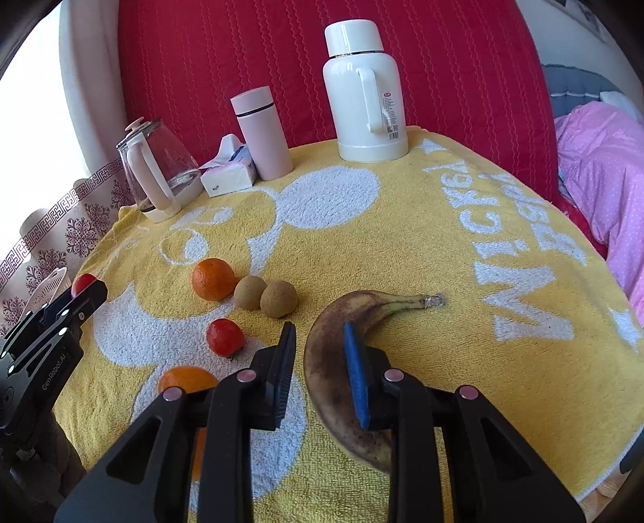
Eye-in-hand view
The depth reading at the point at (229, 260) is 0.25 metres.
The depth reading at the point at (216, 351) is 0.15 metres.
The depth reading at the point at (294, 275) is 0.21 metres.
